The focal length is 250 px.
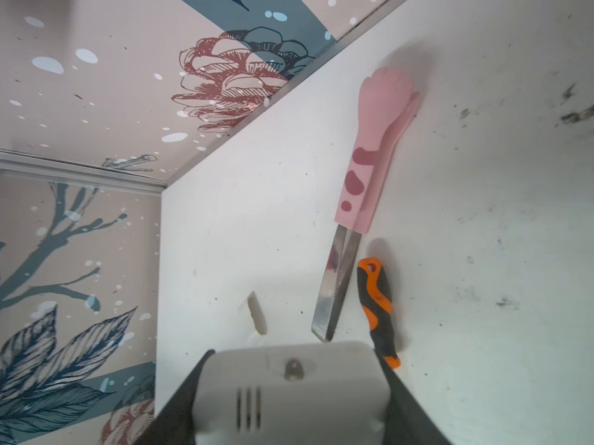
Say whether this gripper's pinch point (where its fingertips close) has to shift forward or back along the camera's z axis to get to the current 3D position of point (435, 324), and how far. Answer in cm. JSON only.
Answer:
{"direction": "forward", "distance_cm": 9.6}

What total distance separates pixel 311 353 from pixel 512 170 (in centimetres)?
17.6

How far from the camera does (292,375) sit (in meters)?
0.068

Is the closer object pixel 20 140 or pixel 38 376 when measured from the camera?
pixel 20 140

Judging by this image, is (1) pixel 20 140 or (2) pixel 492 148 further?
(1) pixel 20 140

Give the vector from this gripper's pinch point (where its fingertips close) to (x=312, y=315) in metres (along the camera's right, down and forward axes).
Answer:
(0.019, 0.047, 0.183)

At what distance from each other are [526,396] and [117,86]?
1.804ft

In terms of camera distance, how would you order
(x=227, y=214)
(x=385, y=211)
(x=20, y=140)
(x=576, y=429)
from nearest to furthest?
1. (x=576, y=429)
2. (x=385, y=211)
3. (x=227, y=214)
4. (x=20, y=140)

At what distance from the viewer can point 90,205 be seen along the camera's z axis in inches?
24.88

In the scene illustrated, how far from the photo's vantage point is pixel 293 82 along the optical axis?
1.144 ft

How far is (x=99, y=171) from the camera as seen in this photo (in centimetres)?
62.8

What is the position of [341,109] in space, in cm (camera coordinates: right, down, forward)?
(4.7, -11.3, 26.6)

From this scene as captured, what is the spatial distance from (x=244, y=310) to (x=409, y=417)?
0.312 m

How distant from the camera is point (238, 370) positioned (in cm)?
6.9

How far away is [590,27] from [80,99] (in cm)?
58.2

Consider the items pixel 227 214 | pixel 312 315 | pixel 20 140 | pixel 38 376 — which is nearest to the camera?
pixel 312 315

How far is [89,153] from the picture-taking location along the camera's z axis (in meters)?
0.559

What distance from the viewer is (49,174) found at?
1.873ft

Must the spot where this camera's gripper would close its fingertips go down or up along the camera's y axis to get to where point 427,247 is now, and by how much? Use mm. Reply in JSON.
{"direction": "up", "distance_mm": 31}

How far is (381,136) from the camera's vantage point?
201 mm

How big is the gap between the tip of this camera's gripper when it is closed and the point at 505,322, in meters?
0.151

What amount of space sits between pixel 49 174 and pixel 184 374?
0.528 meters

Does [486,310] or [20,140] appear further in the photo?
[20,140]

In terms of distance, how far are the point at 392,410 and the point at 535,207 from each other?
0.523ft

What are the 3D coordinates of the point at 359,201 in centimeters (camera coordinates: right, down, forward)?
(5.3, -1.7, 21.1)

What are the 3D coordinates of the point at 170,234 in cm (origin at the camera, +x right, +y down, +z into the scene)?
(-31.9, 2.8, 62.6)

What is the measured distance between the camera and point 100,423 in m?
0.596
